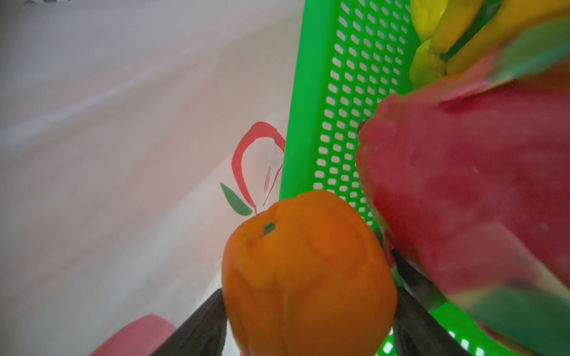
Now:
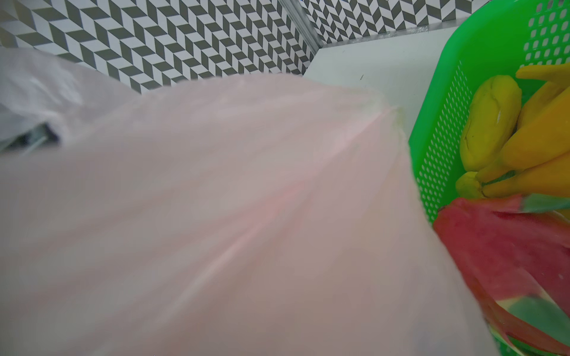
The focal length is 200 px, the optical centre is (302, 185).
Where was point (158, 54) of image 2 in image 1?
out of view
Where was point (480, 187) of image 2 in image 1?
[441, 64]
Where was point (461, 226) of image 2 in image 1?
[383, 153]
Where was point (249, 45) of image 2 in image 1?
out of view
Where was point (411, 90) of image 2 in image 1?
out of view
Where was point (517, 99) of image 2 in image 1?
out of view
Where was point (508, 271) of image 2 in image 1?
[468, 231]
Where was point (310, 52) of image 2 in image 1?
out of view
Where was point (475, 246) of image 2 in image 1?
[406, 188]
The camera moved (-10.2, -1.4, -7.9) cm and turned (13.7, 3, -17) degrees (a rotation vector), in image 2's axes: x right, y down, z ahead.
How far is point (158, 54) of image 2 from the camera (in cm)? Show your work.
In image 1: out of view, so can't triangulate
Depth ≈ 46.0 cm
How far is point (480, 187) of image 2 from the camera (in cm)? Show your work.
In image 1: (441, 64)
Lens distortion: small, but non-square pixels can throw off triangulation
Depth ≈ 21.8 cm
